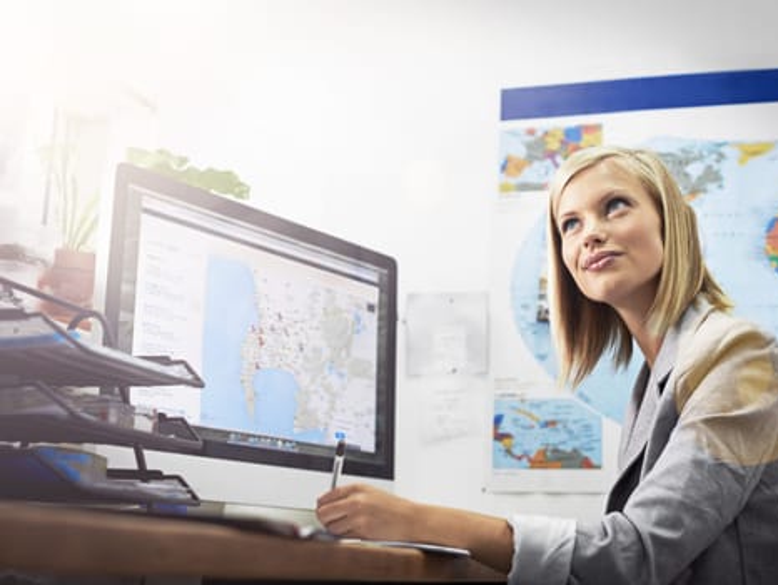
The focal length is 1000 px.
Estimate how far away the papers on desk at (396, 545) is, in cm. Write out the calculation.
Endpoints: (342, 538), (469, 553)
Actual size ≈ 11.5 cm
Apparent size = √((469 - 342)² + (553 - 538)²) = 128 px
Distance from the camera = focal length × actual size / apparent size = 1000 × 11.5 / 128 = 89.8 cm
